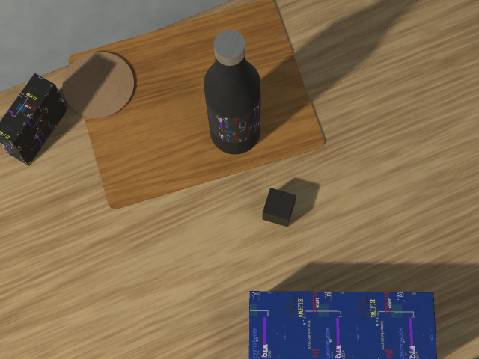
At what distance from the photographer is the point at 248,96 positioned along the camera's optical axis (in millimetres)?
992

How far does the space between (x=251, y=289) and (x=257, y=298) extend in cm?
7.5

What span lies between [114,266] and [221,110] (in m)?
0.228

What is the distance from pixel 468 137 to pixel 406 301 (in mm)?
239

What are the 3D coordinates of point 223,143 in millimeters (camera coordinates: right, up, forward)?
(-18, 41, 1106)

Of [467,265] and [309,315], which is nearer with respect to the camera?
[309,315]

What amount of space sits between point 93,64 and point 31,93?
112 mm

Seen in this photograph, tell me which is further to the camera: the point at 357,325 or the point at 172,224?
the point at 172,224

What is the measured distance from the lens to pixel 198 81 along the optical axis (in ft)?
3.810

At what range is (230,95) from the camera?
38.69 inches

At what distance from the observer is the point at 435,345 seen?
989 mm

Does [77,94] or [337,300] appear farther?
[77,94]

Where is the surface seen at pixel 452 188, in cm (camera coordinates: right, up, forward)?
(24.7, -1.0, 111.5)

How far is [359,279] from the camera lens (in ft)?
3.557

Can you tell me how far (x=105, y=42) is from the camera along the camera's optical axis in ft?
6.125

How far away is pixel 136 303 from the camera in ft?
3.546

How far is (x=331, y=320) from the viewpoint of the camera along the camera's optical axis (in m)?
0.999
